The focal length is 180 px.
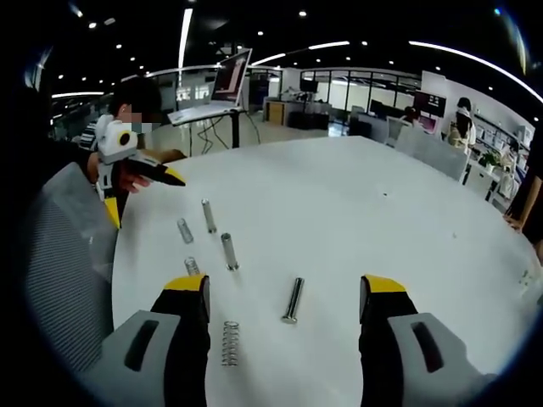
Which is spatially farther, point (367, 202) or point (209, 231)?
point (367, 202)

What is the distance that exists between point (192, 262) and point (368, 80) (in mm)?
5512

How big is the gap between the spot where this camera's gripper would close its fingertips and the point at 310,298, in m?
0.091

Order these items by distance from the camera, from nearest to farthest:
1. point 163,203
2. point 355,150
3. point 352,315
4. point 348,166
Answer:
1. point 352,315
2. point 163,203
3. point 348,166
4. point 355,150

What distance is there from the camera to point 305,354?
5.14 inches

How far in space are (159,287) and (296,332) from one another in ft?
0.596

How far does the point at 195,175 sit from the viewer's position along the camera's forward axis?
0.460m

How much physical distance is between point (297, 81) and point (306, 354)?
20.365ft

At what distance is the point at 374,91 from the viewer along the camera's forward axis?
370.0 cm

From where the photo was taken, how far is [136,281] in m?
0.179

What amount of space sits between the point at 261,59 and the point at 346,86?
9.009 ft

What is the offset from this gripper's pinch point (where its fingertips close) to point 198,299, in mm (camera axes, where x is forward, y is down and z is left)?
(-52, -13, 43)

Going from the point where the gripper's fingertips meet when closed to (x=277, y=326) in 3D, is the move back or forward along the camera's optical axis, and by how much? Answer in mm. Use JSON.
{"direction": "forward", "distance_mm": 35}

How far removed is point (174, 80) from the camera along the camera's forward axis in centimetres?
359.2

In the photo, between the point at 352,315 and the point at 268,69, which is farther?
the point at 268,69

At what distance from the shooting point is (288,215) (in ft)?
1.073

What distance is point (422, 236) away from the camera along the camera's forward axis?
0.901 feet

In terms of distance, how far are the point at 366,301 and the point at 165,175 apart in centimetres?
33.8

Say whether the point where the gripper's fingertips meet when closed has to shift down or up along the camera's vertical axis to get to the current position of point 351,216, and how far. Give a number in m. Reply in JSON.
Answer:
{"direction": "up", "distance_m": 0.032}

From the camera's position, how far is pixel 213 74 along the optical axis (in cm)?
387.5

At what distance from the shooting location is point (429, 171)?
625 mm

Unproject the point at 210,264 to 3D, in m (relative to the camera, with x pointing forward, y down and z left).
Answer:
(0.228, 0.087, 0.093)

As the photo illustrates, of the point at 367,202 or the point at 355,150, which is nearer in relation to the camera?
the point at 367,202

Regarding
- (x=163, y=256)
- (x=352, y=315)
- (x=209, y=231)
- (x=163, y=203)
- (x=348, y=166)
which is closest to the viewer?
(x=352, y=315)

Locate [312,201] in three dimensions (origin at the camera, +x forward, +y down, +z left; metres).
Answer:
(0.371, -0.001, -0.072)

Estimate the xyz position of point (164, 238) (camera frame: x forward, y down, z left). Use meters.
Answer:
(0.259, 0.063, 0.194)

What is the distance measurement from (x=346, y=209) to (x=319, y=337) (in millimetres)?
260
